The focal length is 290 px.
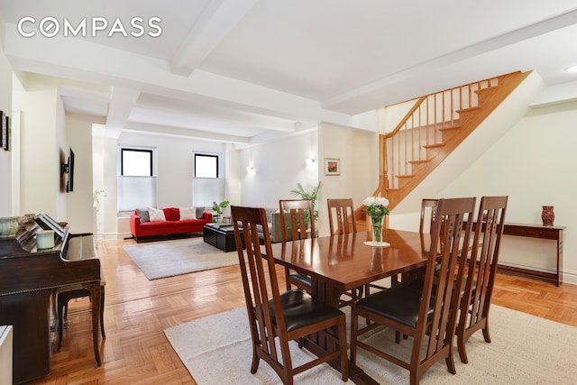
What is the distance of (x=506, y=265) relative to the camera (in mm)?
4180

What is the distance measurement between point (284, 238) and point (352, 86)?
2.57 m

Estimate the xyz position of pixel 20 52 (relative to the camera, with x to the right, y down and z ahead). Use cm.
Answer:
(-224, -117, 239)

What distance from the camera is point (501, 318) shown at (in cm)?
256

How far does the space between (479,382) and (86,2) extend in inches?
145

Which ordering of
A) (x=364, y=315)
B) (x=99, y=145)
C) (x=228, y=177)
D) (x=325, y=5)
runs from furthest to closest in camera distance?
(x=228, y=177)
(x=99, y=145)
(x=325, y=5)
(x=364, y=315)

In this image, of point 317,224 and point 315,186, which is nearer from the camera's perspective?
point 317,224

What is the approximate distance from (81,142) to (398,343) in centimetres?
563

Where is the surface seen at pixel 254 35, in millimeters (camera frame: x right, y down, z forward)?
(-306, -1419, 2588)

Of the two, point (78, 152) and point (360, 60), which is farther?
point (78, 152)

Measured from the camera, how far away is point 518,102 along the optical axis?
363cm

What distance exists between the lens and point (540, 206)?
3.89m

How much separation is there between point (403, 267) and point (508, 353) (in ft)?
3.93

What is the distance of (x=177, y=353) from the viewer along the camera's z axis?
204 cm

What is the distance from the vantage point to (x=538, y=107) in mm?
3879

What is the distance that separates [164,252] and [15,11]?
397 cm

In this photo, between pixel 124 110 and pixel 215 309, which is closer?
pixel 215 309

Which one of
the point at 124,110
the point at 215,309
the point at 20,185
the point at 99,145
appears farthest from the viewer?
the point at 99,145

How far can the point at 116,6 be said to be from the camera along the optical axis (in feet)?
7.15

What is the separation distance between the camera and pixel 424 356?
1.99 meters

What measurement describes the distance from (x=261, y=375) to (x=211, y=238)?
4401 mm

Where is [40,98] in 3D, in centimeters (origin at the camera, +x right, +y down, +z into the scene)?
(-305, -115, 351)

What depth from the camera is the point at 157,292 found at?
3285mm
